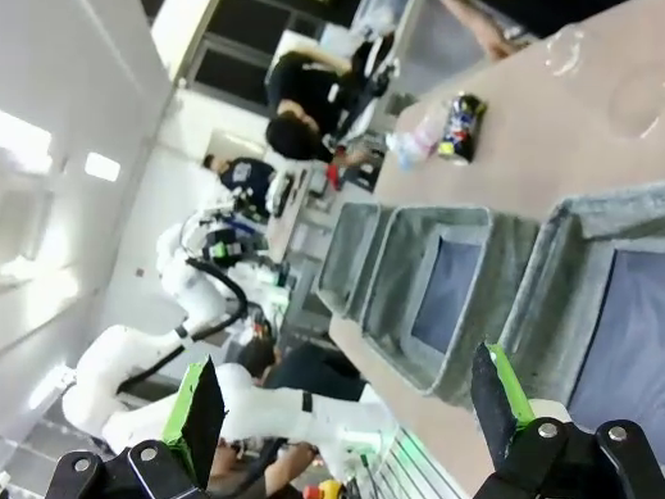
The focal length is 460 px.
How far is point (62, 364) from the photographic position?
4.031 m

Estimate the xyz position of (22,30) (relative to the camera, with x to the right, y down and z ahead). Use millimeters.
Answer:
(-1718, -1206, 1983)

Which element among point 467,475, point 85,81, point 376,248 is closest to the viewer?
point 467,475

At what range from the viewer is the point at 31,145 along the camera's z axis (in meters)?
2.588

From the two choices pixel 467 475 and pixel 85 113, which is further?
pixel 85 113

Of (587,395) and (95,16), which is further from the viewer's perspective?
(95,16)

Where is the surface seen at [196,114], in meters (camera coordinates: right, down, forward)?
(-1.673, -1.653, 5.452)

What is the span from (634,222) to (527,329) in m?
0.134

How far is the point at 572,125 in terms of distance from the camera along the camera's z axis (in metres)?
0.490

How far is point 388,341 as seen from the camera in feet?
2.390

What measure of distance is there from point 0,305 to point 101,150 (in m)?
1.809

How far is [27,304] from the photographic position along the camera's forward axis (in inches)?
121.24

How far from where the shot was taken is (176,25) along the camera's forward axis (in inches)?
192.64

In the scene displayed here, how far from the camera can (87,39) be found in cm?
283.6

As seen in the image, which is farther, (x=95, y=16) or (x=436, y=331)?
(x=95, y=16)

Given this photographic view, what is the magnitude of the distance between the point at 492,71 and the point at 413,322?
1.451 ft

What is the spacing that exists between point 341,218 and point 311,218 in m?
1.280

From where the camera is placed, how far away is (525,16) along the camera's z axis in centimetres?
67.9

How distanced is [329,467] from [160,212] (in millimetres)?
4859

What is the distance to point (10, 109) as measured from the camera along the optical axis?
219.7 centimetres

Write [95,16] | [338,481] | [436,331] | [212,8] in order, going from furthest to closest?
[212,8], [95,16], [338,481], [436,331]

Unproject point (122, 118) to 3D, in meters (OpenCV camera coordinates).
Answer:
(-2.046, -1.266, 4.130)

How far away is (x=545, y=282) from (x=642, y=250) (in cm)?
9.4
